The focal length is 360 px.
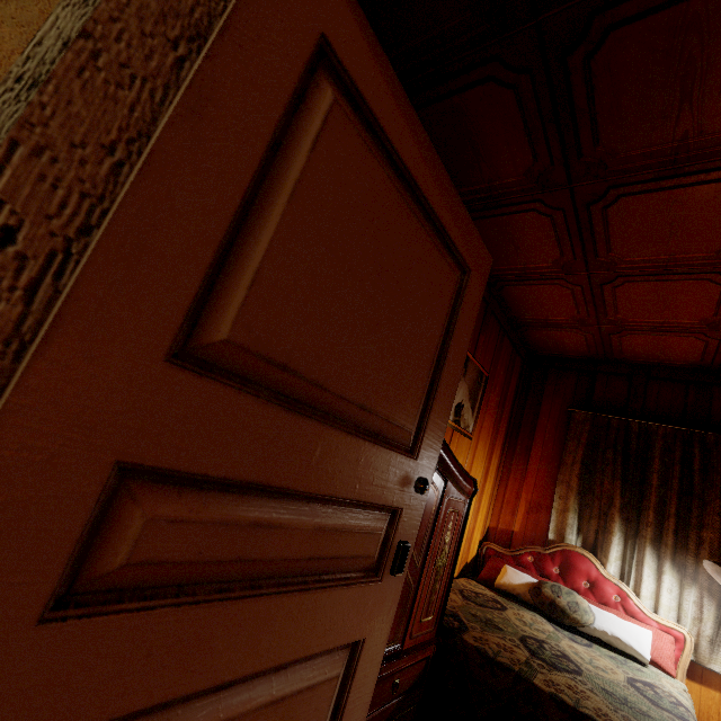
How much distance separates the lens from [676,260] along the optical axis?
7.17 feet

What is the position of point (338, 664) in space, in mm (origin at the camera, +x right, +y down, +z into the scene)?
(-59, 809, 960)

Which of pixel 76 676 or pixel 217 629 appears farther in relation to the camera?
pixel 217 629

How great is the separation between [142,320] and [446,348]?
941mm

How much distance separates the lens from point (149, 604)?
571mm

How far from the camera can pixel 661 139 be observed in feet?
5.16

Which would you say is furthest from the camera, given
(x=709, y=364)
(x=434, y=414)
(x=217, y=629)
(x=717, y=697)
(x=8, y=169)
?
(x=709, y=364)

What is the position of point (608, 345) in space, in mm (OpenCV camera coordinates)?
(2357, -144, 3420)

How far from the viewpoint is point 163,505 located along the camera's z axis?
22.5 inches

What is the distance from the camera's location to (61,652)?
0.48 m

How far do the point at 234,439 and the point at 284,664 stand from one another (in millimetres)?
557

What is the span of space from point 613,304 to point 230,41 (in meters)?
3.12

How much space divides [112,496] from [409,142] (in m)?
1.00

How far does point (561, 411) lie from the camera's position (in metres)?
3.84

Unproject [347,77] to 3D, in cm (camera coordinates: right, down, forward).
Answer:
(-3, -60, 77)

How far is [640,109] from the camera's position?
4.90 feet

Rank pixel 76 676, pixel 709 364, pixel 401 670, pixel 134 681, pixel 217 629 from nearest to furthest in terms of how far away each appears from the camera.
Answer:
pixel 76 676 → pixel 134 681 → pixel 217 629 → pixel 401 670 → pixel 709 364

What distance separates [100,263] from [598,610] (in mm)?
3746

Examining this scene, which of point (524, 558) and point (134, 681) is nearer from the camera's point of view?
point (134, 681)

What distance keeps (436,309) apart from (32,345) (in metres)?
0.96

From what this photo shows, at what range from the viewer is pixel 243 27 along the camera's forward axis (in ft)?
1.91

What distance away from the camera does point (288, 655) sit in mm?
805

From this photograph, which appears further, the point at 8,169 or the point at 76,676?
the point at 76,676
